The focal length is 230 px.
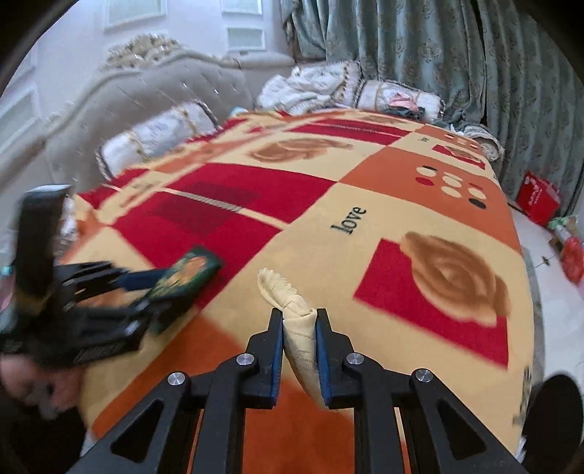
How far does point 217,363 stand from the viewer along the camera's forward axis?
0.147 m

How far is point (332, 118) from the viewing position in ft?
2.344

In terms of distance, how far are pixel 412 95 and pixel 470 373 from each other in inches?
67.05

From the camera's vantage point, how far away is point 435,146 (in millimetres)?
489

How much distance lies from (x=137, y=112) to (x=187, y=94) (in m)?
0.324

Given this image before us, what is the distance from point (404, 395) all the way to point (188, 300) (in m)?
0.175

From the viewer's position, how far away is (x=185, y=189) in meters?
0.361

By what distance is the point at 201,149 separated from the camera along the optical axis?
0.704 meters

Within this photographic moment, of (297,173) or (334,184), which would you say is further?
(297,173)

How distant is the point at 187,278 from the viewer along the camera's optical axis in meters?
0.190

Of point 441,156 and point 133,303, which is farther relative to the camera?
point 441,156

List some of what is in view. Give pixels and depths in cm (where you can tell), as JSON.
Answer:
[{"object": "cream tissue", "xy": [298, 317], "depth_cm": 11.3}, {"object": "red box", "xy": [538, 199]}, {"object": "bolster", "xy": [157, 137], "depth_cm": 79.8}, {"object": "grey padded headboard", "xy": [146, 91]}]

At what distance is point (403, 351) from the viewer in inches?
5.59

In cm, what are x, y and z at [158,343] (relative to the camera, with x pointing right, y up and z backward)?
(-11.5, -7.2, -15.8)

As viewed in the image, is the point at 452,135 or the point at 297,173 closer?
the point at 297,173

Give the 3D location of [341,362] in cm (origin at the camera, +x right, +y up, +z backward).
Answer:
(1.8, -4.0, -7.9)

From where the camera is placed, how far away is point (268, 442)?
105 millimetres

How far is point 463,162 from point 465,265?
0.417 m
